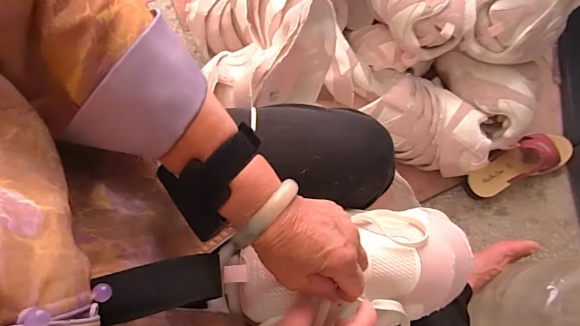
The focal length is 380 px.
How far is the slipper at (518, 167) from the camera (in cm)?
77.1
